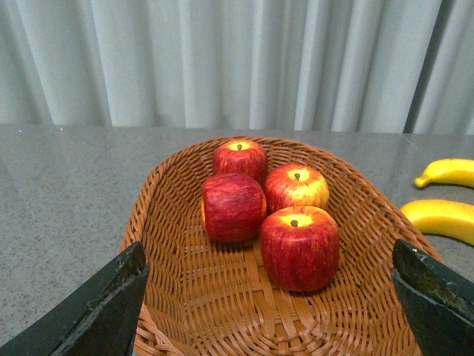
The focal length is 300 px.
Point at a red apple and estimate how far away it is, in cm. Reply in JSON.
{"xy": [298, 235], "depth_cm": 23.1}
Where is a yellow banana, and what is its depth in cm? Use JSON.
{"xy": [449, 170], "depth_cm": 43.3}
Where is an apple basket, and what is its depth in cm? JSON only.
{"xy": [212, 302], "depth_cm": 24.5}
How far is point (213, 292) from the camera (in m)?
0.255
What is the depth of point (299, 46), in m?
0.587
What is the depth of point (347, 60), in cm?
58.5
